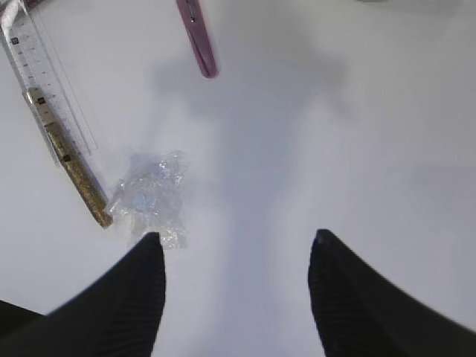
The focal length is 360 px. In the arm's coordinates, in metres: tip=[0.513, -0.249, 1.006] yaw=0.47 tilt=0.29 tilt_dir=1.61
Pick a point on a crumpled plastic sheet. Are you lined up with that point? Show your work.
Crumpled plastic sheet: pixel (149, 195)
Going straight down, the gripper lands at: (203, 153)
Offset right in the image ≈ -0.049 m
Offset up in the image ≈ -0.036 m
Image right, in the arm's axes = (cos(yaw), sin(yaw)) = (cos(0.47), sin(0.47)) = (0.892, 0.453)
Image up, in the arm's axes = (-sin(yaw), cos(yaw)) = (-0.453, 0.892)
Move = offset right × image right + offset up × image up = -0.049 × (0.892, 0.453) + (-0.036) × (-0.453, 0.892) = (-0.027, -0.054) m
New position = tip + move = (0.513, -0.249) + (-0.027, -0.054) = (0.486, -0.303) m
Distance to move = √((-0.027)² + (-0.054)²) = 0.060 m
Lined up (within 0.02 m)? 0.060 ≥ 0.02, so no
